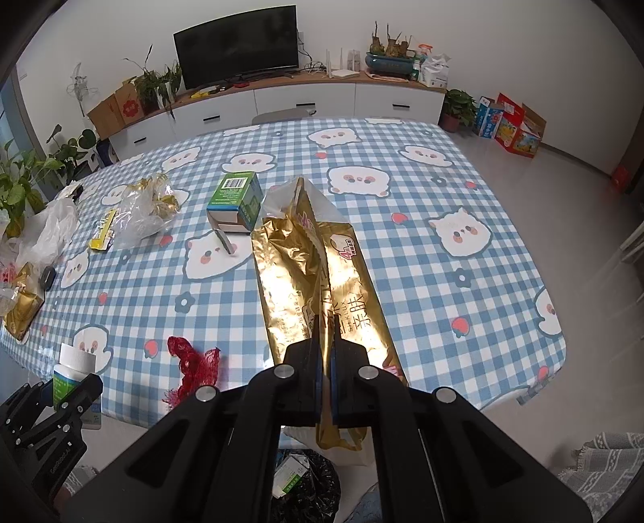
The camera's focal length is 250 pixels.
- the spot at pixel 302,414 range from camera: 6.5 centimeters
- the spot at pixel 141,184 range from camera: 27.6 centimeters
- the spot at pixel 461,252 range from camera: 30.0 centimeters
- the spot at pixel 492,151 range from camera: 141.4 centimeters
